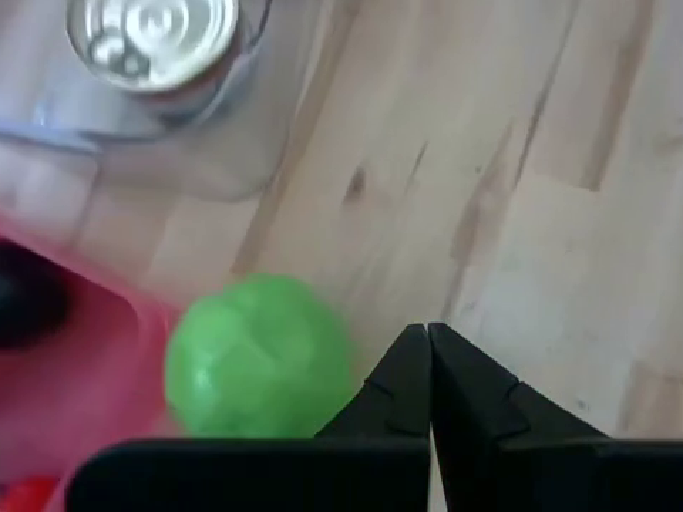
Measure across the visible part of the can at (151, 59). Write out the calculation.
True size ≈ 7.4 cm
Edge pixels: (81, 59), (235, 59)
Size in the image = 235 − 81 = 154 px
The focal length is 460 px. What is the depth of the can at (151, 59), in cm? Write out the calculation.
Depth = focal length × true size ÷ size in the image = 460 × 7.4 ÷ 154 = 22.1 cm
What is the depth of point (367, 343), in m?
0.245
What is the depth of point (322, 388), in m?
0.178
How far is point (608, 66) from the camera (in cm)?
26.5
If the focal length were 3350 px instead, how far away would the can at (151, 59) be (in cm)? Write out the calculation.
Depth = focal length × true size ÷ size in the image = 3350 × 7.4 ÷ 154 = 161.0 cm
